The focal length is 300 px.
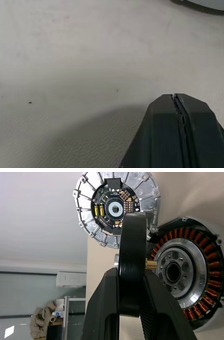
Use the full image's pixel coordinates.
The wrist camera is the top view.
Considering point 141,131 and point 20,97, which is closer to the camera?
point 141,131

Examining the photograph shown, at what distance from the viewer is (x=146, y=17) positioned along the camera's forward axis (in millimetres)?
141

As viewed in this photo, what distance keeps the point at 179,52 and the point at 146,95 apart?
0.029 meters

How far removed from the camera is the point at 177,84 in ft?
0.381

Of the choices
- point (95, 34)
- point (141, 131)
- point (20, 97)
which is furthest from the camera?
point (95, 34)

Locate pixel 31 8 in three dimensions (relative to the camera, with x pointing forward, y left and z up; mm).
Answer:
(137, 35, 34)

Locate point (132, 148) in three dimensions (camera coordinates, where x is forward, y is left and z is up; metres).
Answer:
(0.077, -0.005, -0.017)

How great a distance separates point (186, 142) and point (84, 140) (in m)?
0.041

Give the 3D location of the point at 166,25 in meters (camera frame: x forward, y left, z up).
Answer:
(0.138, -0.026, 0.027)

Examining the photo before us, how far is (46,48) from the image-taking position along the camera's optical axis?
12.3cm

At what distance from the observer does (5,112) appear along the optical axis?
0.341ft

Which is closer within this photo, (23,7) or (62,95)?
(62,95)

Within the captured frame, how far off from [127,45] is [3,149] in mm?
63

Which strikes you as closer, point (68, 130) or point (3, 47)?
point (68, 130)

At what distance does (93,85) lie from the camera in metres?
0.113

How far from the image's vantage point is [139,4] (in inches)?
5.77

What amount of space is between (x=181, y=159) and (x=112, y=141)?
39mm

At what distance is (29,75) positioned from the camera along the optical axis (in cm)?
11.4

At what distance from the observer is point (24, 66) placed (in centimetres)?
11.7

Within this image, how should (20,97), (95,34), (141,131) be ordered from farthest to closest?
1. (95,34)
2. (20,97)
3. (141,131)

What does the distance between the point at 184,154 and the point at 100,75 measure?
0.058m

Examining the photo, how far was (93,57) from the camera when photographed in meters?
0.122

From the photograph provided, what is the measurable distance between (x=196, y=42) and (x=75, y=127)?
0.221 feet
